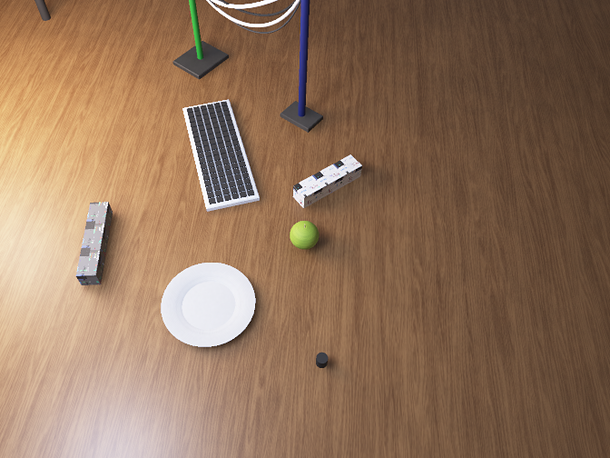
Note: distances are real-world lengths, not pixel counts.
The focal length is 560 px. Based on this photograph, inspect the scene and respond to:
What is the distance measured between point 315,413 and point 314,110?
82.3cm

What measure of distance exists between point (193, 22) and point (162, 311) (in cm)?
82.9

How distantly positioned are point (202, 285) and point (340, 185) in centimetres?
41.9

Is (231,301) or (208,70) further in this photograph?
(208,70)

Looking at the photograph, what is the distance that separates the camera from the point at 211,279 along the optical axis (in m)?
1.215

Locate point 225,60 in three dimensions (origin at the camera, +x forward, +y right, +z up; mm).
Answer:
(1651, -236, 500)

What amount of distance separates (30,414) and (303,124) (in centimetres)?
93.0

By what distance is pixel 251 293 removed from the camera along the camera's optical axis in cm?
119.0

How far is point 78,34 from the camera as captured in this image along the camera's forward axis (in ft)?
5.618

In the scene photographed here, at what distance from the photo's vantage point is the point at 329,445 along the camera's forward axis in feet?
3.379

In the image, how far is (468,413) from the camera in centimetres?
107.5

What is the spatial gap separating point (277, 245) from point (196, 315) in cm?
24.6

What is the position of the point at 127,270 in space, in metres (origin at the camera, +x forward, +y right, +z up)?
(1.228, -0.396, -0.092)

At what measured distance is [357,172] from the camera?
4.515 feet

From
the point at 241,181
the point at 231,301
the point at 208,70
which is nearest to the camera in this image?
the point at 231,301

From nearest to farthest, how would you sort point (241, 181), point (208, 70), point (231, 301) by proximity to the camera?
point (231, 301) < point (241, 181) < point (208, 70)

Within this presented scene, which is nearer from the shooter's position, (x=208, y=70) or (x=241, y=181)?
(x=241, y=181)

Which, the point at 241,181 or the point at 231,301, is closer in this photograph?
the point at 231,301

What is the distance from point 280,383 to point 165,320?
27.0cm

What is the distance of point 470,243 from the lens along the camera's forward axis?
1297 mm

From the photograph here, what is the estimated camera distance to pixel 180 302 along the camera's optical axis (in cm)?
118.0

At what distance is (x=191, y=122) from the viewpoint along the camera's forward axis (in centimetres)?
147.9

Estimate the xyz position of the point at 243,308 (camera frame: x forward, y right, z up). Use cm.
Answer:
(117.2, -12.9, -16.7)
